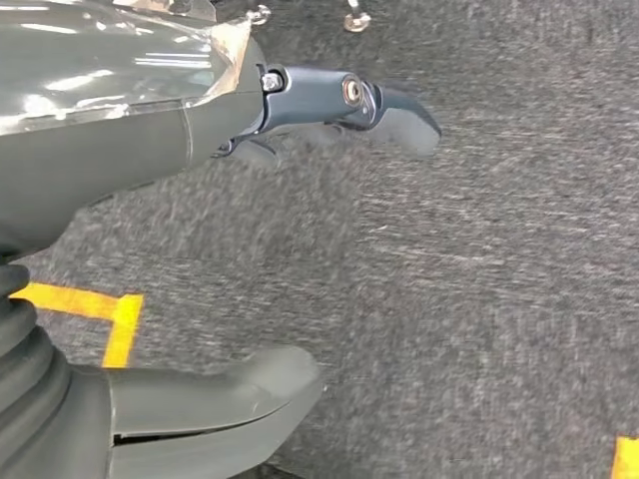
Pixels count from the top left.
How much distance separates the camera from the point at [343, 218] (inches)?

26.9in

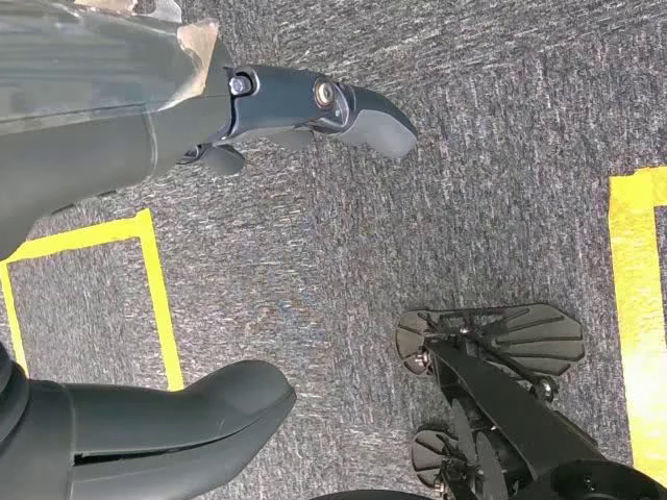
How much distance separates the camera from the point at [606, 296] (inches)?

20.9in

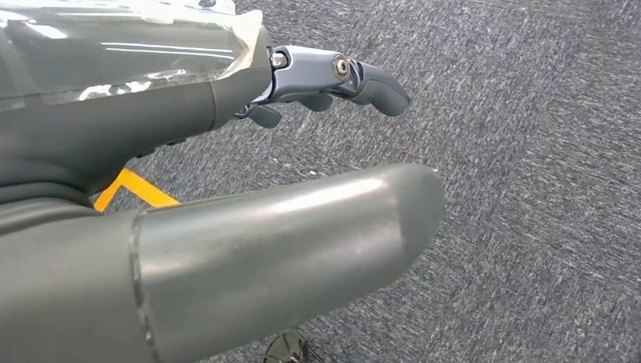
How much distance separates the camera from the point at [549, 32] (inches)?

24.3in

